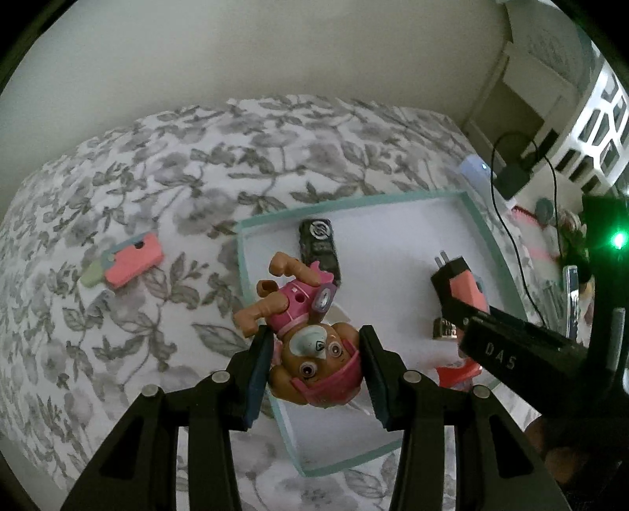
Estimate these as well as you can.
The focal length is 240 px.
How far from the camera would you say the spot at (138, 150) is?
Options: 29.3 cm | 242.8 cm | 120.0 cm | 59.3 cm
29.3 cm
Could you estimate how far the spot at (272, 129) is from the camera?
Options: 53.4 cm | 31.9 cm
31.9 cm
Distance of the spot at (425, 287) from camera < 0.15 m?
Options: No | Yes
No
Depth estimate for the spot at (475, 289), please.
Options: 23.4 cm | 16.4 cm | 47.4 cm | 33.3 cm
16.4 cm
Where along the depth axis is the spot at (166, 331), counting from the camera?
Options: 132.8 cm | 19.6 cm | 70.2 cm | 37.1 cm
19.6 cm
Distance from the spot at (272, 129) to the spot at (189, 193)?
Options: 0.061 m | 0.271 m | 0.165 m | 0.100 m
0.165 m
